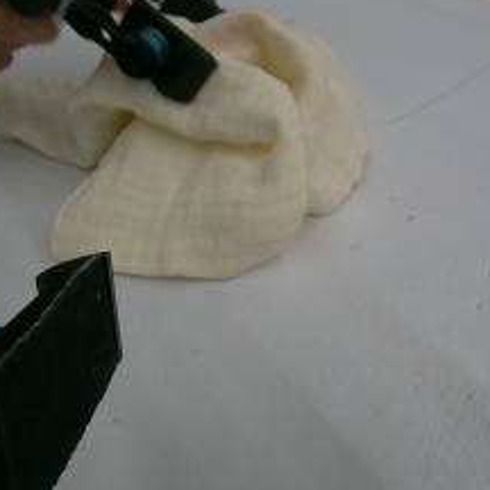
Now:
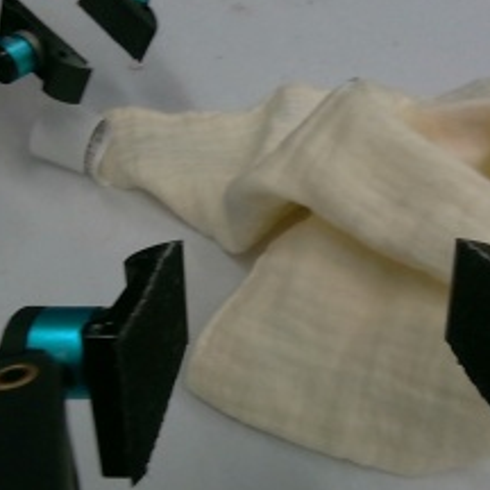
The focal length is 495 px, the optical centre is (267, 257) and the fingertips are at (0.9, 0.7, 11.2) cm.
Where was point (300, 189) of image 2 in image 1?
[122, 97]
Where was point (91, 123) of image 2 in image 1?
out of view
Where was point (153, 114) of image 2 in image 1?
[11, 81]
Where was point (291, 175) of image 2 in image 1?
[113, 87]
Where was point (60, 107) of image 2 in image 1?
out of view
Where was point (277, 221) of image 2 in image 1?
[114, 131]
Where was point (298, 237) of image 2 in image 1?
[128, 134]
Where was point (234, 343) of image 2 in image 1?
[84, 212]
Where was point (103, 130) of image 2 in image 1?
out of view
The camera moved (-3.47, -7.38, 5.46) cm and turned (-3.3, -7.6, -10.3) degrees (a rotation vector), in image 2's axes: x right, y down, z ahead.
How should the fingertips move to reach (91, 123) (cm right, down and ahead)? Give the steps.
Match in image 1: out of view, so can't triangulate
Estimated depth: about 24.6 cm
Right of the camera = (x - centre x) * depth / focal length = (91 - 267) * 24.6 / 495 = -8.7 cm
Down from the camera = (y - centre y) * depth / focal length = (123 - 257) * 24.6 / 495 = -6.7 cm
From the fingertips = (right, down, depth) - fingertips = (-8.7, -6.7, 24.6) - (0.9, 0.7, 11.2) = (-9.6, -7.4, 13.4) cm
Between the fingers? no
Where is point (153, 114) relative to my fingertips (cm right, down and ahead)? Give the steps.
Match in image 1: (11, 81)
Lens distortion: small
Without the rotation = (11, 81) rotated by (3.3, 7.6, 10.3) degrees = (120, 22)
Disparity in y = 22 - 114 = -92 px
Pixels from centre = 22 - 257 = -235 px
Depth = (focal length * move down - pixels from centre * move ahead) / disparity = (495 * (-7.38) - (-235) * 5.46) / (-92) = (-3653.1 - (-1283.1)) / (-92) = -2370 / (-92) = 25.8 cm
Right of the camera = (x - centre x) * depth / focal length = (153 - 267) * 25.8 / 495 = -5.9 cm
Down from the camera = (y - centre y) * depth / focal length = (114 - 257) * 25.8 / 495 = -7.5 cm
From the fingertips = (right, down, depth) - fingertips = (-5.9, -7.5, 25.8) - (0.9, 0.7, 11.2) = (-6.8, -8.2, 14.6) cm
Between the fingers? no
